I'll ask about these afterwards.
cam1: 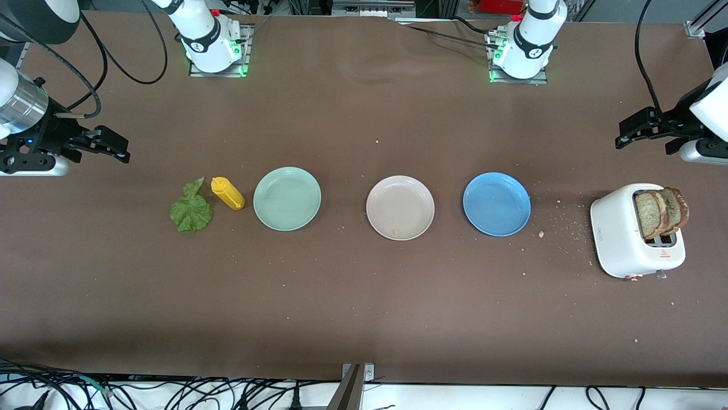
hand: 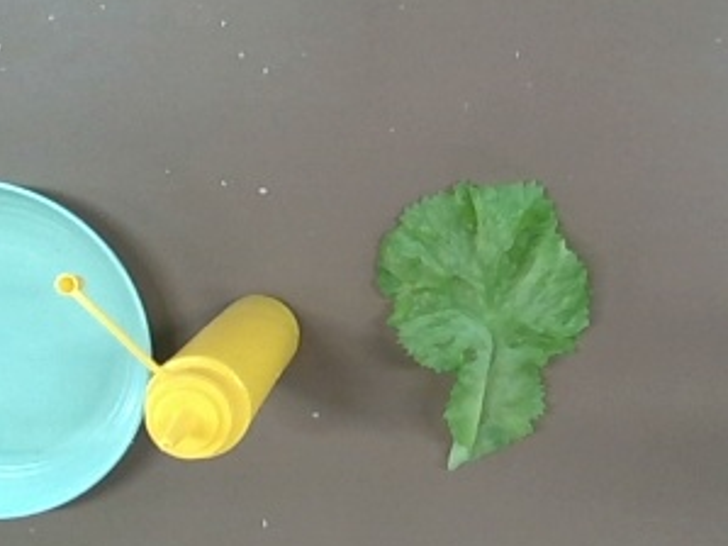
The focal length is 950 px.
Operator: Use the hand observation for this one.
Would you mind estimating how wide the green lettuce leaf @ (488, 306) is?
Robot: 11.1 cm
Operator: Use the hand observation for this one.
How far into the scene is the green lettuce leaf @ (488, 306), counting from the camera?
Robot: 53.9 cm
